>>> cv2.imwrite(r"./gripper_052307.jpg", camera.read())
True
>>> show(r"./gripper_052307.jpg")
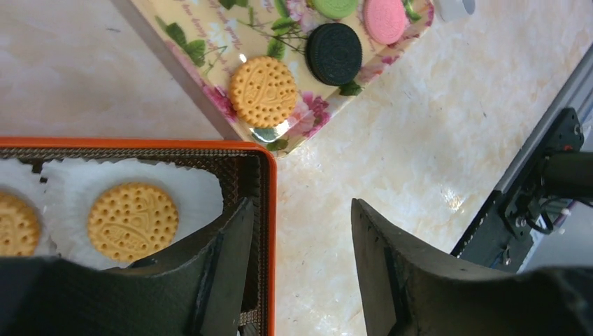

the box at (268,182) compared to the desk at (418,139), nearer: box
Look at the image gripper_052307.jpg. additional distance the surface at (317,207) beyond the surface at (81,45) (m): 0.088
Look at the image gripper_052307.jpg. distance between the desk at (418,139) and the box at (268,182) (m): 0.192
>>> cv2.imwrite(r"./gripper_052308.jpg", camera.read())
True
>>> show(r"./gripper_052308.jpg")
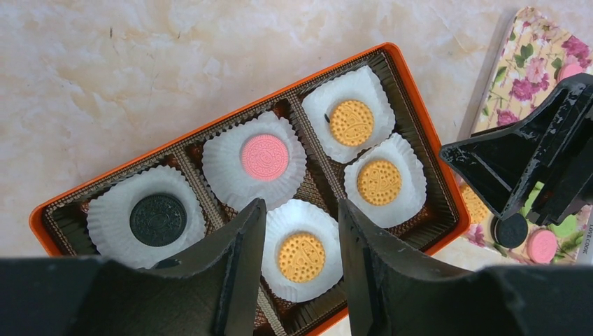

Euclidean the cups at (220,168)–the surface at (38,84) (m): 0.165
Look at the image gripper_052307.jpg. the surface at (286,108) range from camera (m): 0.217
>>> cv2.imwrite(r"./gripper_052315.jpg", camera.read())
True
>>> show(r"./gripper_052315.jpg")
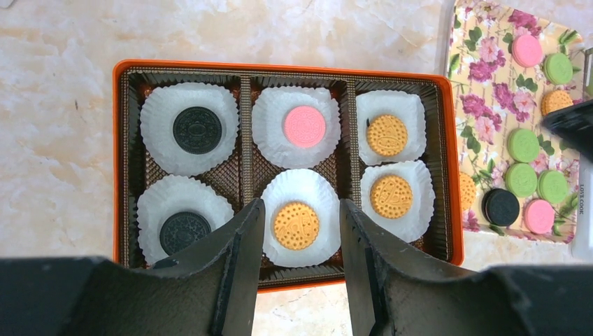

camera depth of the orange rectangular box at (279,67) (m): 0.276
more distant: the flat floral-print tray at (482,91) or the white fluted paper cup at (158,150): flat floral-print tray
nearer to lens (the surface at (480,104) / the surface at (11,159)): surface at (11,159)
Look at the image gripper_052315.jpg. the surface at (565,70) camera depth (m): 0.416
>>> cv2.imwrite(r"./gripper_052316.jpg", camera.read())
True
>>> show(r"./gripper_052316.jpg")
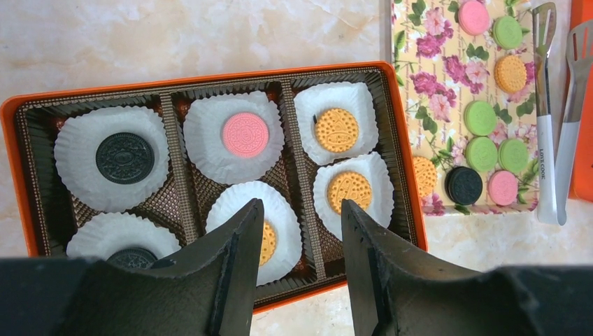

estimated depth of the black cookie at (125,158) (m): 0.262
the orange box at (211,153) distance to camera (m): 0.288
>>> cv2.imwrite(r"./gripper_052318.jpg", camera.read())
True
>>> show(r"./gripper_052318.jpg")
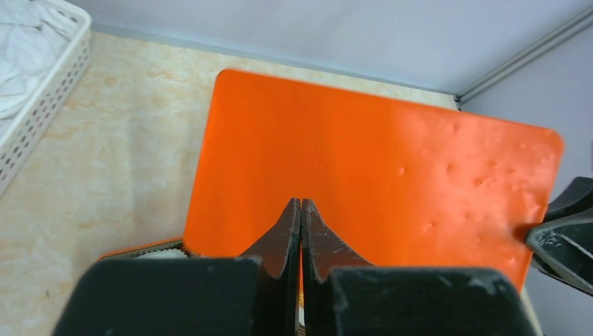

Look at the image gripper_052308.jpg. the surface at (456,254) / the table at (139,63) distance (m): 0.401
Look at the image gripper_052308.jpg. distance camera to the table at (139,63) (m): 0.270
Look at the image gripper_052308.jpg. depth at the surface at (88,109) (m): 0.260
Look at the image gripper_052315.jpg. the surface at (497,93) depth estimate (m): 0.393
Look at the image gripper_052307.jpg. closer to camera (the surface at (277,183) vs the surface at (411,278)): surface at (411,278)
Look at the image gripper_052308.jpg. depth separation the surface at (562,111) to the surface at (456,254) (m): 0.200
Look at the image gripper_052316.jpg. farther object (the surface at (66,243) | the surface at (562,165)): surface at (562,165)
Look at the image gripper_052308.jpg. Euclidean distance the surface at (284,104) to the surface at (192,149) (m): 0.090
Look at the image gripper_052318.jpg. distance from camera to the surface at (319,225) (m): 0.108
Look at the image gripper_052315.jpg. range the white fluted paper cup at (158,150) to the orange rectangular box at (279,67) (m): 0.137
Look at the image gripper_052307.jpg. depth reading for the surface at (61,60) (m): 0.165
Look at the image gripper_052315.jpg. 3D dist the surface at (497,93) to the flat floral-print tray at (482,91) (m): 0.023
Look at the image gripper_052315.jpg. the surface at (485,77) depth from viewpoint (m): 0.390
